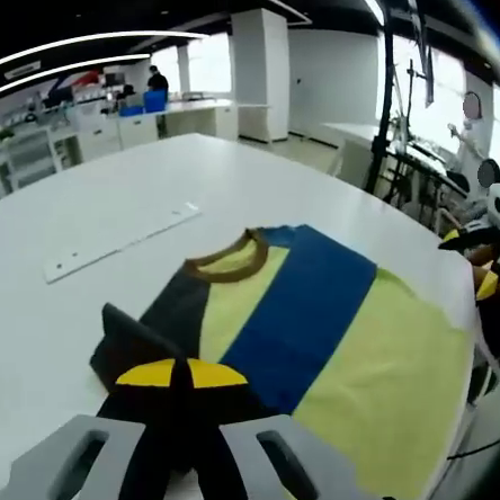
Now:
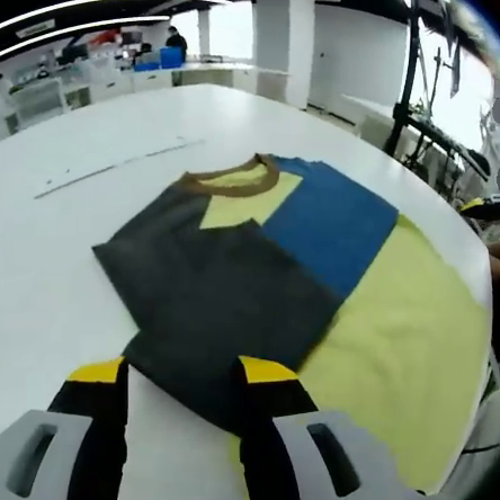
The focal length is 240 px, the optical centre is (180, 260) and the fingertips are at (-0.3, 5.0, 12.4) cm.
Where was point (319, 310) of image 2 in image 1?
[303, 377]
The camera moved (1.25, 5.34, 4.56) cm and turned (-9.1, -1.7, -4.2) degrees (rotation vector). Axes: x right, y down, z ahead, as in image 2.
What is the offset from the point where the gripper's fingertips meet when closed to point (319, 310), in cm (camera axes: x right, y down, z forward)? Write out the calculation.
Match in image 1: (303, 377)
Lens distortion: too large to triangulate
Depth ≈ 15.4 cm
Right of the camera ≈ 10.3 cm
Down from the camera ≈ 3.7 cm
Offset = (right, down, depth) − fingertips = (10.3, 3.7, 15.4) − (-0.3, 5.0, 12.4) = (10.6, -1.3, 3.0) cm
Between the fingers? no
